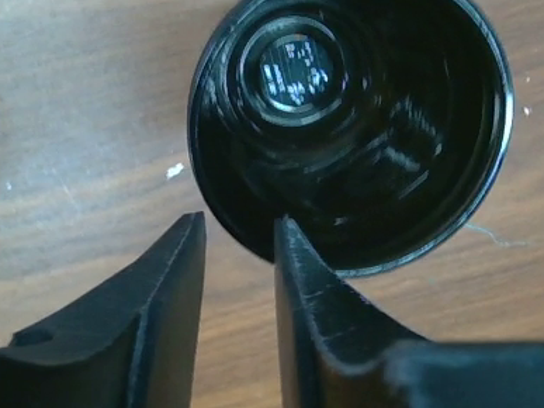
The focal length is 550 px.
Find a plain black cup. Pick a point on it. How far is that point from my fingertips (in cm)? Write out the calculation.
Where the fingertips would meet: at (238, 227), depth ~ 14.8 cm
Plain black cup: at (352, 103), depth ~ 21.0 cm
Forward = object depth - fingertip depth = 21.0 - 14.8 = 6.2 cm
Right of the fingertips ~ 4.0 cm
Down from the fingertips ~ -3.7 cm
Distance = sqrt(forward**2 + right**2 + down**2) = sqrt(6.2**2 + 4.0**2 + (-3.7)**2) = 8.3 cm
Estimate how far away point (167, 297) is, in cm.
9.2
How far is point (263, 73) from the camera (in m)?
0.218
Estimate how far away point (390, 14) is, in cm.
16.8
